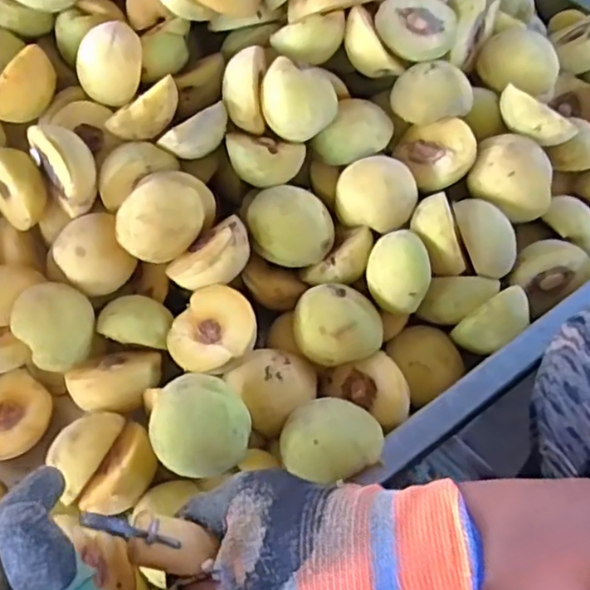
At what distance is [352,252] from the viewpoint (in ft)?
1.535

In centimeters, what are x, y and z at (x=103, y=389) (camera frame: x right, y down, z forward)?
(-12.6, 6.2, 42.8)

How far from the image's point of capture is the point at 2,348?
0.434m

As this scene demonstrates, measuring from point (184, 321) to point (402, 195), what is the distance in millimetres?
178

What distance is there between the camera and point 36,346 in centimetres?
43.2

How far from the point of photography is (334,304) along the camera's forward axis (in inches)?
17.22

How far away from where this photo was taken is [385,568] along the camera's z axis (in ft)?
0.873

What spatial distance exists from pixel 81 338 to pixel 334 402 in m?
0.182

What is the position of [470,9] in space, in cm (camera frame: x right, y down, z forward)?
(13.7, -22.3, 51.3)

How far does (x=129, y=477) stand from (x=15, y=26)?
0.362m

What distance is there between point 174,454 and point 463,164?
28.3cm

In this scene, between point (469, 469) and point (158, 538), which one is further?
point (469, 469)

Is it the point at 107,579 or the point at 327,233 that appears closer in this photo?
the point at 107,579

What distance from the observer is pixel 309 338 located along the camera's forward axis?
0.440 m

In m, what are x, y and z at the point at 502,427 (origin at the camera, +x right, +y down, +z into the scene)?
(0.171, 0.110, 0.551)

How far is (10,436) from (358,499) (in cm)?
26.6

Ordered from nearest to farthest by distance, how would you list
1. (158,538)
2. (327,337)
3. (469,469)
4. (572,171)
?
(158,538)
(327,337)
(572,171)
(469,469)

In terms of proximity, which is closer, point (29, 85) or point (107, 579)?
point (107, 579)

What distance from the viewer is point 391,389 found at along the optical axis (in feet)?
1.425

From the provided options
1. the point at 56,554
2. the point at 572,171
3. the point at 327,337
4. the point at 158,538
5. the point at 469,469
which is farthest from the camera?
the point at 469,469

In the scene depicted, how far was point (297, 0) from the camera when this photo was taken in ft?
1.584

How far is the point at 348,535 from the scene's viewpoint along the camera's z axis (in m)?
0.274

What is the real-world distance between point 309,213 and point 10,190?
0.218 metres
